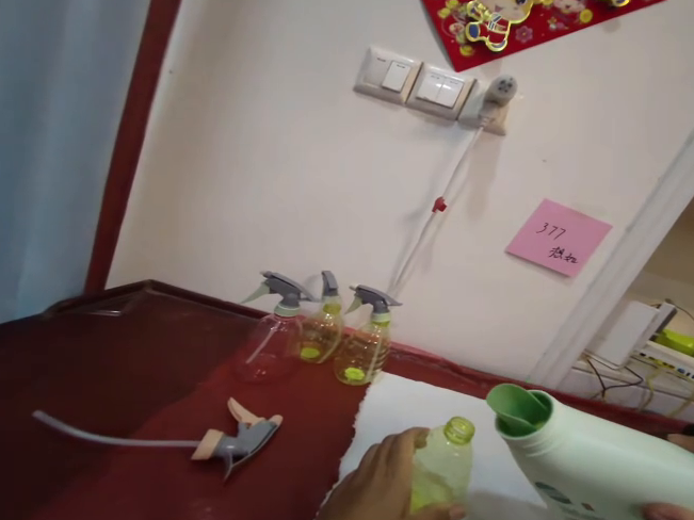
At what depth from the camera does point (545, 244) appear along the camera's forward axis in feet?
1.694

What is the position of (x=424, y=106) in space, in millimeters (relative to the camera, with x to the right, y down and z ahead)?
(122, -316, 502)

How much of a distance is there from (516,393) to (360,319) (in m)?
0.419

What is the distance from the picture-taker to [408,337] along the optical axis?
62.5cm

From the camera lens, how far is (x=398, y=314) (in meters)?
0.624

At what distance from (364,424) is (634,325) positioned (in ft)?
1.810

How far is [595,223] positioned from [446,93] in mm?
370

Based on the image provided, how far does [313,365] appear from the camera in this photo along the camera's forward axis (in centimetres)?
56.1

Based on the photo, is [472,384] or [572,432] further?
[472,384]

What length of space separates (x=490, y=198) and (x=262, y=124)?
408 mm

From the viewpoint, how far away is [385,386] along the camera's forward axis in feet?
1.740

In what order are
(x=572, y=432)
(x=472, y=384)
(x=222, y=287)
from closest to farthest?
1. (x=572, y=432)
2. (x=472, y=384)
3. (x=222, y=287)

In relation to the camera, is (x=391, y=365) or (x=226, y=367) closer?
(x=226, y=367)

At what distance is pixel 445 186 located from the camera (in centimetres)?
53.1

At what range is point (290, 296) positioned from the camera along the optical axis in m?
0.480

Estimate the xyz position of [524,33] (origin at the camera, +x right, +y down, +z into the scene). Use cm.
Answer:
(26.0, -44.4, 43.8)

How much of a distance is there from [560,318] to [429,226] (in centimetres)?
33.2

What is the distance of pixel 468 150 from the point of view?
1.659 feet

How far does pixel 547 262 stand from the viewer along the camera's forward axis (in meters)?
0.524

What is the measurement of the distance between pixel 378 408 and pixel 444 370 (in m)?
0.185

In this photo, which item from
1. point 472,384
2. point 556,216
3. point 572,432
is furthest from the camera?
point 472,384

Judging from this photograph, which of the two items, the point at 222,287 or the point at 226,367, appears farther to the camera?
the point at 222,287

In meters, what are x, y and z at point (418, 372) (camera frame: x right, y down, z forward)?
(0.134, 0.271, 0.602)
